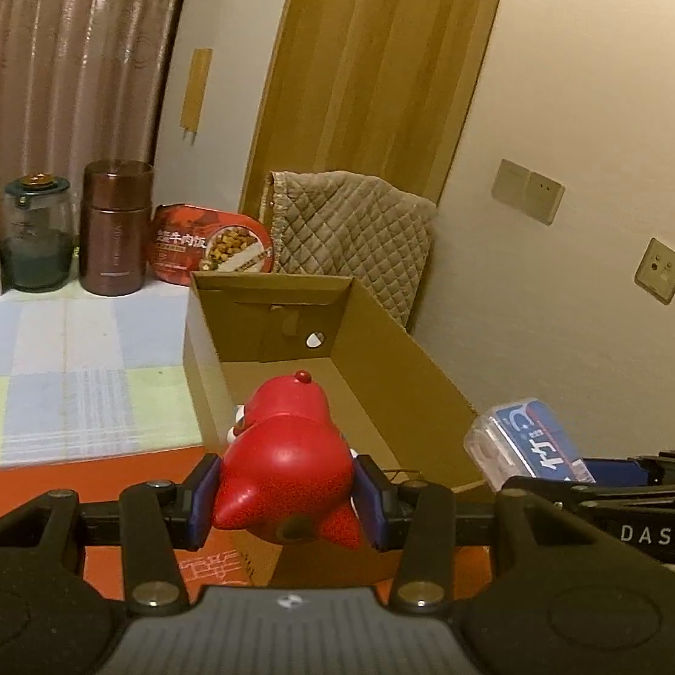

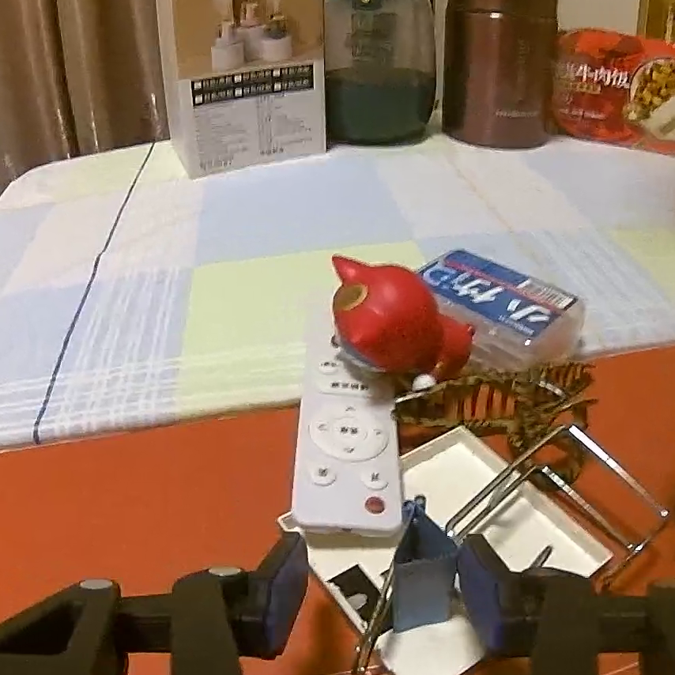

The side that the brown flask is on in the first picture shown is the left.
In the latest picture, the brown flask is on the right.
